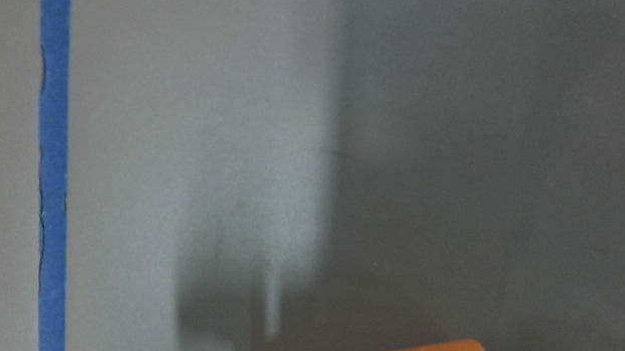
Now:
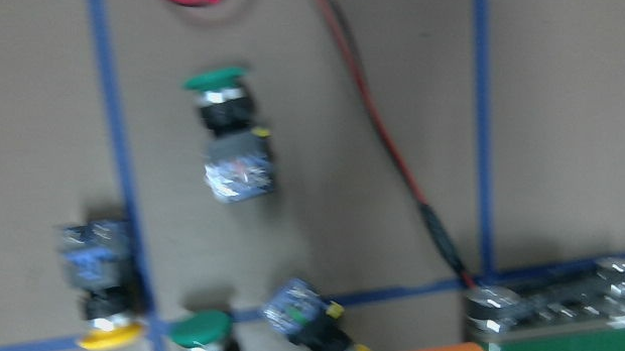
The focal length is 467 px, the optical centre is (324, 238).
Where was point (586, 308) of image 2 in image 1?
out of view
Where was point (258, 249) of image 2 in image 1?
out of view
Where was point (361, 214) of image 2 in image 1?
out of view
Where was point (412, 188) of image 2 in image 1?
out of view
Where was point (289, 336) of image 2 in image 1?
out of view
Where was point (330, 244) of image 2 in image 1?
out of view
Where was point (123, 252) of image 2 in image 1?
out of view
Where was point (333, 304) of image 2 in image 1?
out of view
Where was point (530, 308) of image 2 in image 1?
out of view
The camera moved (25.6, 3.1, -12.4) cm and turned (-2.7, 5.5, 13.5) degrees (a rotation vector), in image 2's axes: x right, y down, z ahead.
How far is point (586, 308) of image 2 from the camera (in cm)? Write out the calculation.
Same point in image 1: out of view, so can't triangulate
Depth ≈ 29.1 cm
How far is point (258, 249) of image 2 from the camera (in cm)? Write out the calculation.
Same point in image 1: out of view, so can't triangulate
Depth ≈ 32.3 cm
